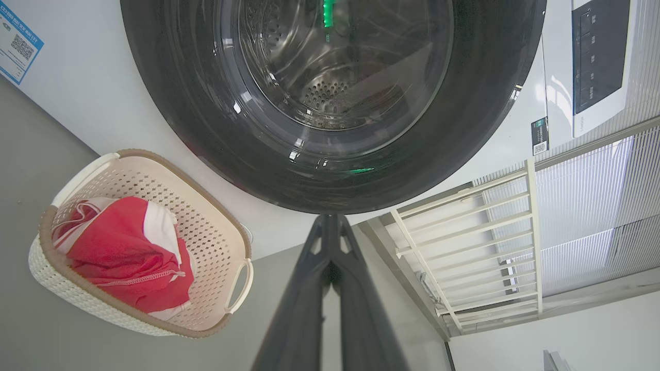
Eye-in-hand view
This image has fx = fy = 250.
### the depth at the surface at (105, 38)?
32.8 centimeters.

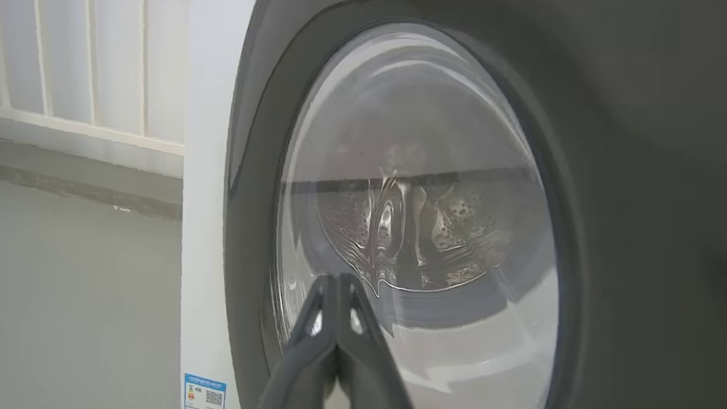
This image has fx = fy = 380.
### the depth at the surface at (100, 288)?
93.0 centimeters.

